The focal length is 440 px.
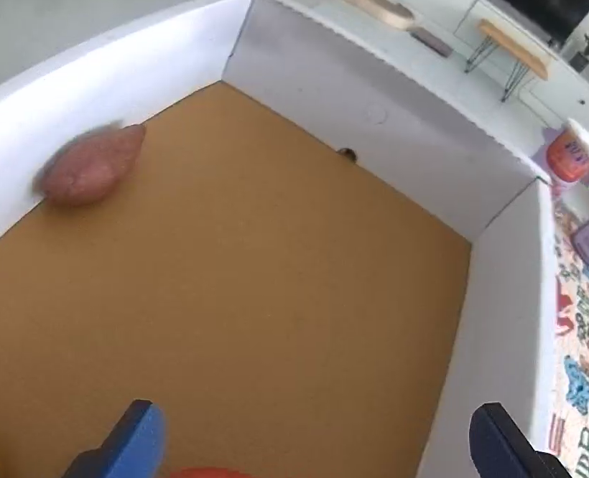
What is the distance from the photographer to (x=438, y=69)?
7.056 ft

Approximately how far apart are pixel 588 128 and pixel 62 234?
293.2 cm

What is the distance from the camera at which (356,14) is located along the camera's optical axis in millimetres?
2206

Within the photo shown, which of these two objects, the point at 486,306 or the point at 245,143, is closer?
the point at 486,306

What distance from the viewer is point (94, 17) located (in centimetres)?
137.5

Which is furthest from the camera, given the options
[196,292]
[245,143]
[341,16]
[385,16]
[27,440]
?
[385,16]

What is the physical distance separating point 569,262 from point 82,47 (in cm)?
53.1

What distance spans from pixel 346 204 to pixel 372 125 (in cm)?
7.7

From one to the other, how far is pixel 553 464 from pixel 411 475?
18.3 centimetres

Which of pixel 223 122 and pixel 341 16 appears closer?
pixel 223 122

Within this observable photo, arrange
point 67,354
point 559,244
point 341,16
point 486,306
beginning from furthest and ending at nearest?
point 341,16 → point 559,244 → point 486,306 → point 67,354

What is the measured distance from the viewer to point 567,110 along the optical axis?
2.301 meters

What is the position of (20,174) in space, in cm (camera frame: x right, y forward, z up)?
(-15.4, 21.5, 4.0)

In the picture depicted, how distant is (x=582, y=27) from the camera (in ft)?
6.822

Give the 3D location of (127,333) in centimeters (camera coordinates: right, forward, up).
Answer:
(-8.9, 22.1, -4.8)

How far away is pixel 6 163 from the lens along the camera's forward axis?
7.71 inches

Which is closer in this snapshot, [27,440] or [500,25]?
[27,440]

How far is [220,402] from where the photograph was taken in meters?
0.218

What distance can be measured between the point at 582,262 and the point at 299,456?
0.461 m

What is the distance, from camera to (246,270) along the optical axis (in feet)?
0.901

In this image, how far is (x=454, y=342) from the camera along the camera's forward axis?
0.305 meters

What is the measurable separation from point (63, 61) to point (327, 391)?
0.761 ft

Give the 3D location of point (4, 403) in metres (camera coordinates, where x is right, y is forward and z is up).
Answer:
(-0.143, 0.171, -0.075)
